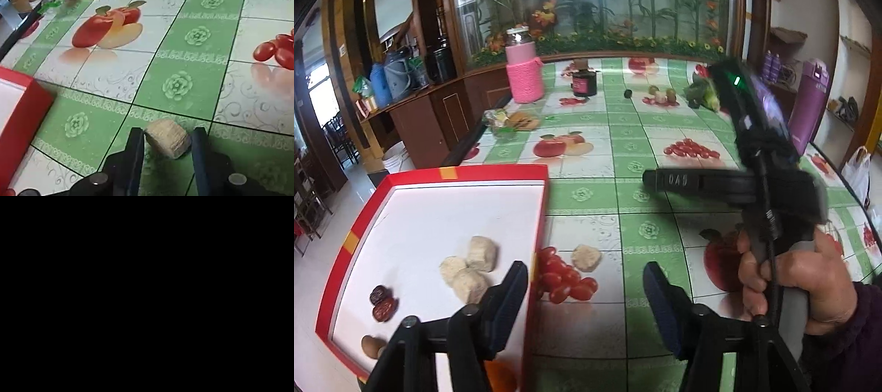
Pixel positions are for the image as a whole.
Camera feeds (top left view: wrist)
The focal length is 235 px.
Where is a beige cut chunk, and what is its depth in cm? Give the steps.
Position in the image: (169, 139)
Opposite edges: (149, 122), (186, 152)
Size in pixels = √((186 - 149)² + (152 - 122)²) = 48 px
Real size ≈ 2.6 cm
Depth = focal length · real size / size in pixels = 235 · 2.6 / 48 = 12.7 cm
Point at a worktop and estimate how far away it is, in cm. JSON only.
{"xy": [245, 8], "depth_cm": 18.9}
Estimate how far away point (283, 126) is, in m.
0.12
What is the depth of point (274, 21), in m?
0.17
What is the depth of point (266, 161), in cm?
11.0
